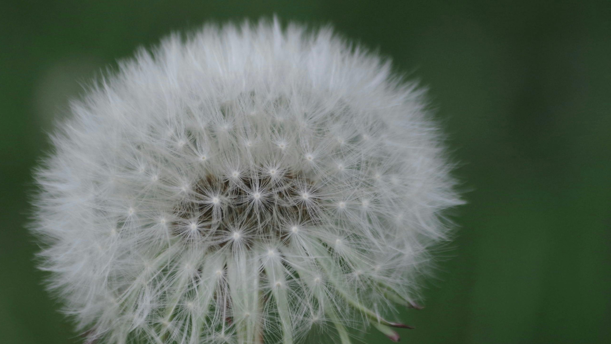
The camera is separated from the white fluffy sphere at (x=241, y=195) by 3 inches.
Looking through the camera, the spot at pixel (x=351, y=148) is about 3 inches away.
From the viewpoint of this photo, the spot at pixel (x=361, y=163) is 3 inches away.
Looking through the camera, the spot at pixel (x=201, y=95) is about 3 inches away.
